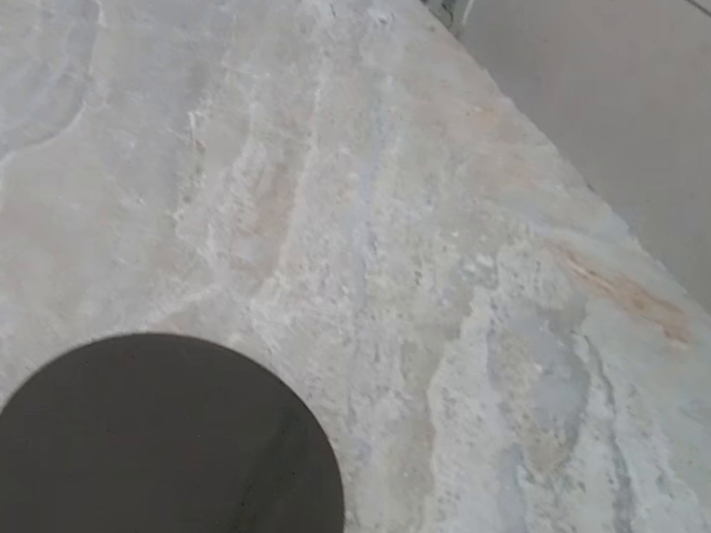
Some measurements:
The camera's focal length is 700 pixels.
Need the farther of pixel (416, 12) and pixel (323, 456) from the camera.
pixel (416, 12)
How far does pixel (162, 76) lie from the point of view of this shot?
0.319 m
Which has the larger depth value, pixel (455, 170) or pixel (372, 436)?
pixel (455, 170)
